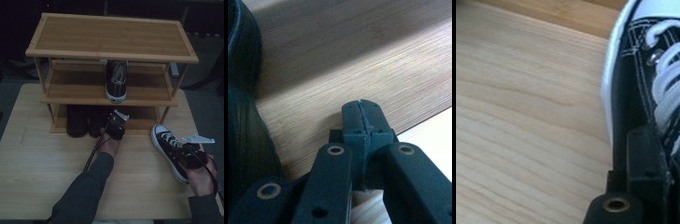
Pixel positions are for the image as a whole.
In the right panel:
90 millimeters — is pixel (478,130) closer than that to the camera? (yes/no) No
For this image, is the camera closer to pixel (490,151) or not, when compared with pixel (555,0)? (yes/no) Yes
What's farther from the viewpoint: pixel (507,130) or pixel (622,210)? I think pixel (507,130).
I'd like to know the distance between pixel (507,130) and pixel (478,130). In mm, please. About 18 millimeters apart.
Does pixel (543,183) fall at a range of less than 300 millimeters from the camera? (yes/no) Yes
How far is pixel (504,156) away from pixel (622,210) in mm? I'd say 144 millimeters.
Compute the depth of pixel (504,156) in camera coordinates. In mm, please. Close to 205 millimeters.
